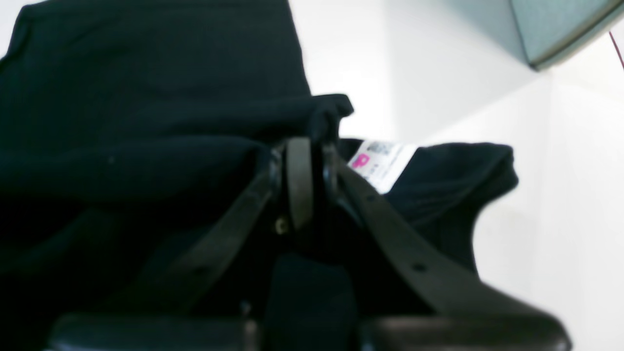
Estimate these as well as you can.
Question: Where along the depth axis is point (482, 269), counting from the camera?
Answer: Approx. 175 mm

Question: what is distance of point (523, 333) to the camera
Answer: Approx. 38 mm

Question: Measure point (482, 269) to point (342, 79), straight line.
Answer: Approx. 161 mm

